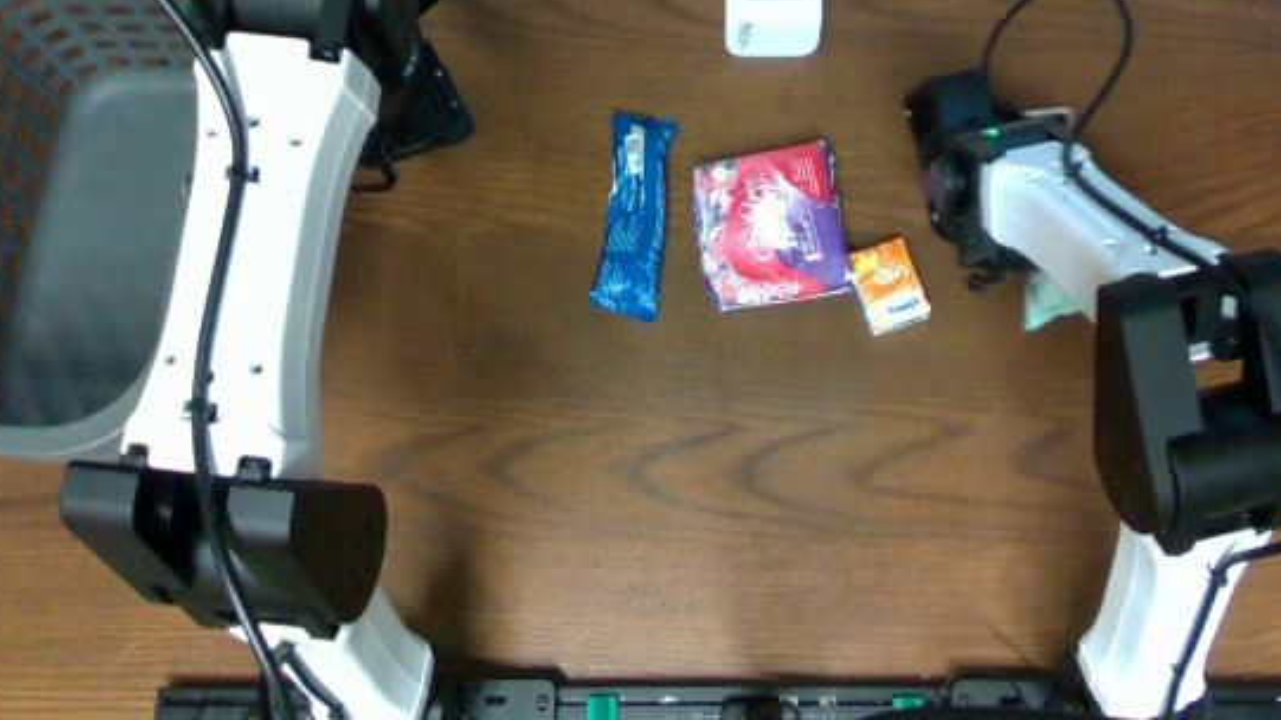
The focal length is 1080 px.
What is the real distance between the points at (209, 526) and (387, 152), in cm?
24.5
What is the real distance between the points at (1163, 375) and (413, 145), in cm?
42.6
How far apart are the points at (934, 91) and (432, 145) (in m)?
0.358
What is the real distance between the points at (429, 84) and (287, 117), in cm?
21.1
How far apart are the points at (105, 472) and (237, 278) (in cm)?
8.8
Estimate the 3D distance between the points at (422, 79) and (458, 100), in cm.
3.1
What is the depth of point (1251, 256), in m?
0.520
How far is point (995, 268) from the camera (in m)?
0.868
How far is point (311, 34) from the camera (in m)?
0.444
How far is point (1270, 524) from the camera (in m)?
0.533
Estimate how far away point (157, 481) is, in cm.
46.2
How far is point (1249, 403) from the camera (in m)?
0.518
